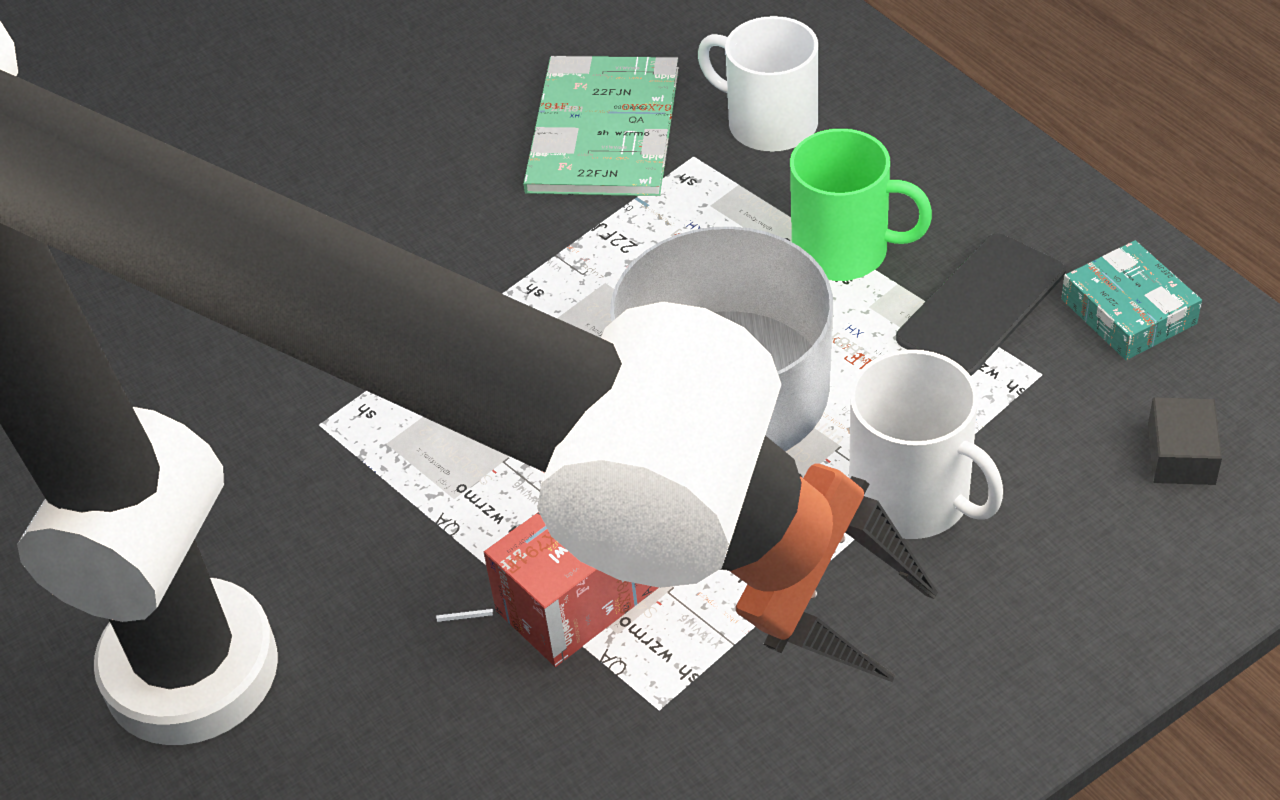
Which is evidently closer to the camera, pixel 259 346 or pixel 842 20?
pixel 259 346

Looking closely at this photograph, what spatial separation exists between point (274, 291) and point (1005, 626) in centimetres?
65.4

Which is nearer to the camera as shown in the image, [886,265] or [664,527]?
[664,527]

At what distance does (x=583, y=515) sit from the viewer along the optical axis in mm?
940

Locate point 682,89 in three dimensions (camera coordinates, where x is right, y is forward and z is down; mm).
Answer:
(39, 1808, -286)

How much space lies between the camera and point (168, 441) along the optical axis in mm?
1262

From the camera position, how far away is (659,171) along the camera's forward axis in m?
1.717

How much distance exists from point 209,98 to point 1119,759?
3.399 ft

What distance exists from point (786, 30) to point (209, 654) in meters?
0.760

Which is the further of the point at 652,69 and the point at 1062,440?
the point at 652,69

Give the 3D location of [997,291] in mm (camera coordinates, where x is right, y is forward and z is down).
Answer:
(292, 1599, -88)

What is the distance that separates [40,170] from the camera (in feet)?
3.196

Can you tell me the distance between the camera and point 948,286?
1.606m

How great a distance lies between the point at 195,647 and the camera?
1344 mm

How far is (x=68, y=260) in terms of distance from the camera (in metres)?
1.713

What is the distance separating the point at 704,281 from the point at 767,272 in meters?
0.053

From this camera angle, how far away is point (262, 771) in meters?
1.358

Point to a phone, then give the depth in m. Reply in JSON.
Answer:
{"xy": [982, 302], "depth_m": 1.592}
